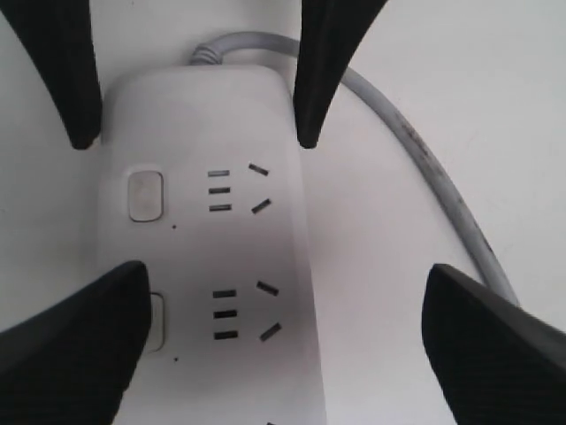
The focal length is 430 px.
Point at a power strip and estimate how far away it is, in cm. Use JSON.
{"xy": [201, 203], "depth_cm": 15.9}
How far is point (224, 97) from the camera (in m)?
0.171
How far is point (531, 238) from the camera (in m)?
0.192
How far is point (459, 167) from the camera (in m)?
0.200
